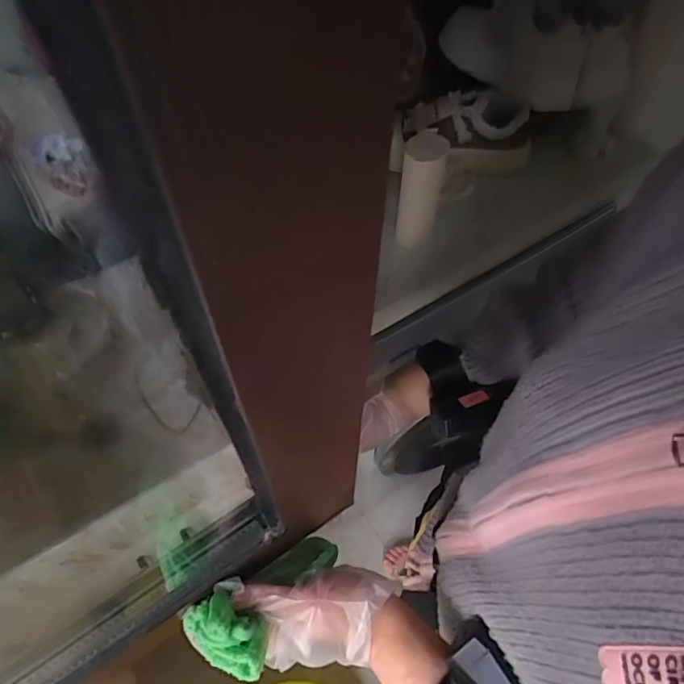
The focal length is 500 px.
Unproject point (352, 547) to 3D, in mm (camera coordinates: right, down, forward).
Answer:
(31, 583, 1427)

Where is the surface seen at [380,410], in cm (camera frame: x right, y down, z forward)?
(3.1, 5.5, 40.8)

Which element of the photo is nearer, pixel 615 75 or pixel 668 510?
pixel 668 510

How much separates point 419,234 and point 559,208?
0.263 meters

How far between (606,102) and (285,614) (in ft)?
2.839

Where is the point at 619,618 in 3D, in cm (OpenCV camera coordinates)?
(11.5, 11.5, 20.9)

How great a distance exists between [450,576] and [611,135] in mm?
841

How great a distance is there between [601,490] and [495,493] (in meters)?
0.087

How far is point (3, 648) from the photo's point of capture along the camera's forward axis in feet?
2.307

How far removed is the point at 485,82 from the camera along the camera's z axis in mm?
793

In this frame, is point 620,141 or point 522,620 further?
point 620,141

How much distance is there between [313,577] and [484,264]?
51.8 centimetres

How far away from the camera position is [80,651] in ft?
1.024

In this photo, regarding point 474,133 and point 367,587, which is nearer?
point 367,587

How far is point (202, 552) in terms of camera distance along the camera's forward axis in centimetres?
34.0

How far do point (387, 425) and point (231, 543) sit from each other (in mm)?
150

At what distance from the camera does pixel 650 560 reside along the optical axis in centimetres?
20.3

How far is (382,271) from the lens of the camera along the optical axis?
2.237 feet

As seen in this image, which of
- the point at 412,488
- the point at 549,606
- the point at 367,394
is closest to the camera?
the point at 549,606

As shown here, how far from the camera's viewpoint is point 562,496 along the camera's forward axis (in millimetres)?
254

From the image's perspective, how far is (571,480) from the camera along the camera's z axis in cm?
25.2

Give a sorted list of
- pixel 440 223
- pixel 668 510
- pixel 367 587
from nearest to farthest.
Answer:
1. pixel 668 510
2. pixel 367 587
3. pixel 440 223

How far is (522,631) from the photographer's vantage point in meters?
0.276
